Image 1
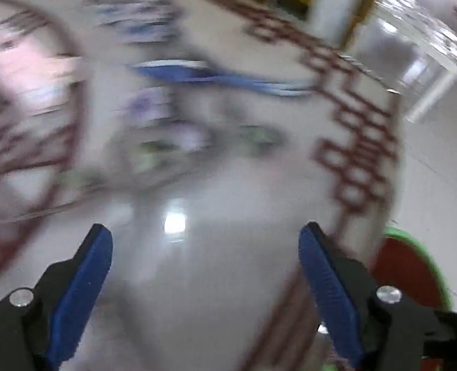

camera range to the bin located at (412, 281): 45 cm
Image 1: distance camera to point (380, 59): 192 cm
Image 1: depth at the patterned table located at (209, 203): 28 cm
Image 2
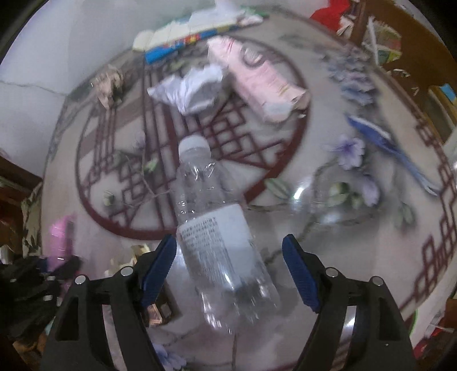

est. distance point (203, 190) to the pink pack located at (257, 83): 14 cm
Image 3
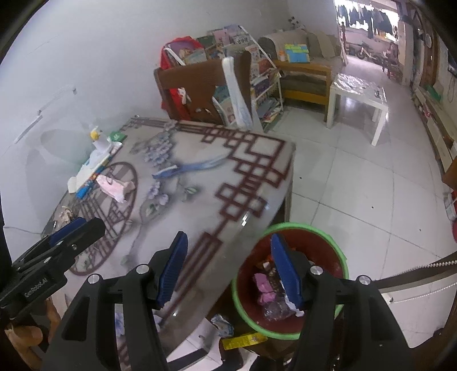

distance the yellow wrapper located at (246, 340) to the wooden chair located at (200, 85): 80 cm
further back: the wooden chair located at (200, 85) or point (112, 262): the wooden chair located at (200, 85)
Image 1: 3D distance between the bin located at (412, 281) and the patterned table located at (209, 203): 37 cm
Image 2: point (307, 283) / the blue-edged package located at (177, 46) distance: 45 cm
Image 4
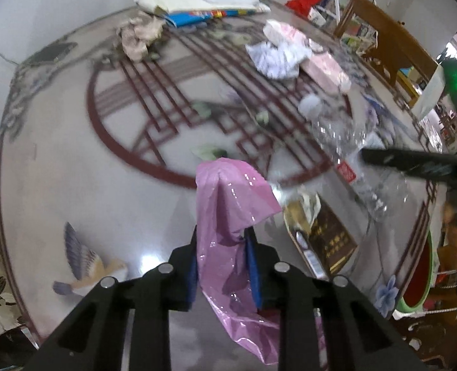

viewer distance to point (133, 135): 19 cm
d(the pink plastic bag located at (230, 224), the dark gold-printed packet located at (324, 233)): 11 cm
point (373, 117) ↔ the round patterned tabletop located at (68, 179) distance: 48 cm
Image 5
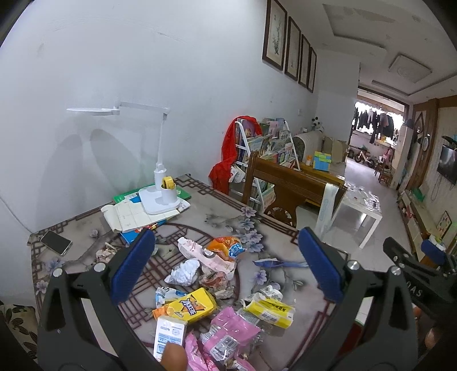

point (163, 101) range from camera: 71 cm
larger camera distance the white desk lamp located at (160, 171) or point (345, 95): point (345, 95)
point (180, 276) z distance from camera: 37 cm
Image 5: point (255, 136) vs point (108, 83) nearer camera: point (108, 83)
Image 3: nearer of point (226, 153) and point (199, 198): point (199, 198)
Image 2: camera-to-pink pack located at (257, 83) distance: 17 cm
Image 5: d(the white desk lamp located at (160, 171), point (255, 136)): 85 cm
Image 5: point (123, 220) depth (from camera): 53 cm
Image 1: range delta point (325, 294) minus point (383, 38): -200 cm
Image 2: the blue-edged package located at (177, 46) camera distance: 27 cm
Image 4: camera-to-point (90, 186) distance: 16 cm
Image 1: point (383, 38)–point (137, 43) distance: 231 cm
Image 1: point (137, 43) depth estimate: 35 cm
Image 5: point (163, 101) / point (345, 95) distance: 338 cm
